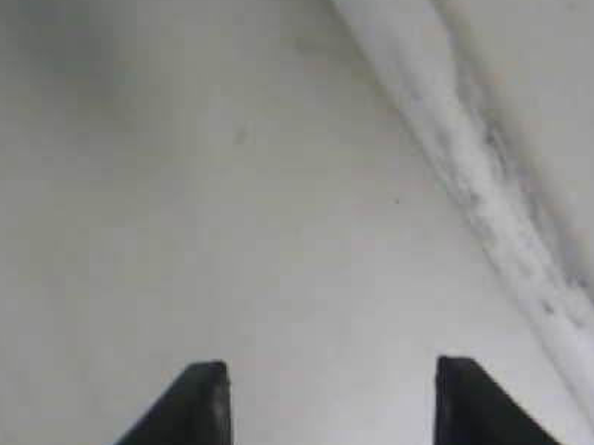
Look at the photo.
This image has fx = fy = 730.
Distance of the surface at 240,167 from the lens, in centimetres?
13.3 cm.

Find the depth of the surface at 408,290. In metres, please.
0.147 m.

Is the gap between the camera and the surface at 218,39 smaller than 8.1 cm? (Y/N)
N.

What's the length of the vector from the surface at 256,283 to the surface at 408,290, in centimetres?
3.1 cm.

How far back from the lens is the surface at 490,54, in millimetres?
124 mm.

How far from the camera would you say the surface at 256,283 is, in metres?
0.145 m.

